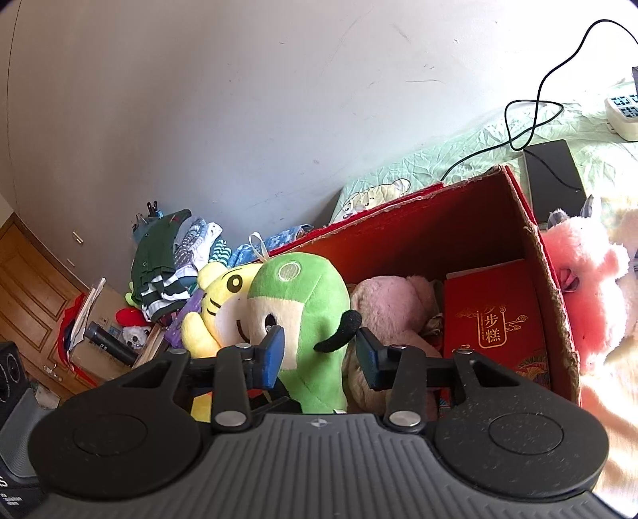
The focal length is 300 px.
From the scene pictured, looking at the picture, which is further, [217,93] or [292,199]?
[292,199]

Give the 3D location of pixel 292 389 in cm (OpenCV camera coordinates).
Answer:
(-1.7, 8.1, 17.4)

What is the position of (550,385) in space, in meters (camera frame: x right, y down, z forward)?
(0.148, 0.081, 0.136)

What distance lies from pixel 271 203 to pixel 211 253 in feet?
0.655

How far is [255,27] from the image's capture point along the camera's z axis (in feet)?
1.368

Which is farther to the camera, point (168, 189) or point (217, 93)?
point (168, 189)

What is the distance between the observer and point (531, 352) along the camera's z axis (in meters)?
0.160

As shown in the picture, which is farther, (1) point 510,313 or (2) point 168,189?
(2) point 168,189

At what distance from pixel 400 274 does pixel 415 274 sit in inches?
0.58

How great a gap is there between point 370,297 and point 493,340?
9.9 cm

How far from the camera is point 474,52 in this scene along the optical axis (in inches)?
14.17

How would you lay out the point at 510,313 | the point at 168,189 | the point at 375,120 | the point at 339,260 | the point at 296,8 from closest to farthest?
the point at 510,313, the point at 339,260, the point at 296,8, the point at 375,120, the point at 168,189

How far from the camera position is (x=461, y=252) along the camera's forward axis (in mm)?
242

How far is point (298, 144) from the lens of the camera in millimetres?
600

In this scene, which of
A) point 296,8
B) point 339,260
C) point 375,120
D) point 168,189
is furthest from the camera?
point 168,189

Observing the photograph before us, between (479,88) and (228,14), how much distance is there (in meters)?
0.478

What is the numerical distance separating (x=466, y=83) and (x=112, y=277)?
189.6 centimetres

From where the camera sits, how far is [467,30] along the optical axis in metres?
0.334

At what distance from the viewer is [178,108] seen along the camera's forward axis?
584 mm

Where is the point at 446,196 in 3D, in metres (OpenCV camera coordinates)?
(0.095, -0.048, 0.208)

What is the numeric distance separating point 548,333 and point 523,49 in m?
0.477

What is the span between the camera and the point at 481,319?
20.3cm

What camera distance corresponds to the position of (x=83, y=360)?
81.8cm
